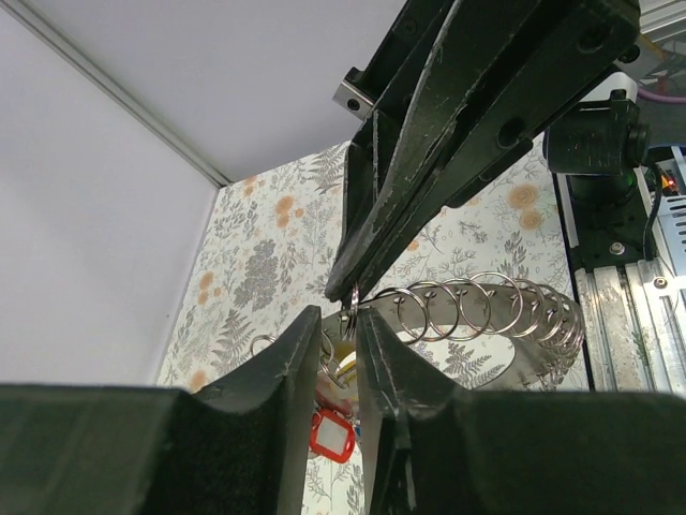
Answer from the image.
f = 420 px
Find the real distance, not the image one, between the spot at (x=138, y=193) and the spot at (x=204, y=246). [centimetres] 16.8 cm.
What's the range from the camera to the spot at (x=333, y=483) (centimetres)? 50.1 cm.
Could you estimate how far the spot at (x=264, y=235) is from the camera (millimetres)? 815 mm.
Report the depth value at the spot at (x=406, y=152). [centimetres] 13.5 cm.
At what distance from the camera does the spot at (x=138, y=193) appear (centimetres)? 84.6 cm.
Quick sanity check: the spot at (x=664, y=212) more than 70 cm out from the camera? No.
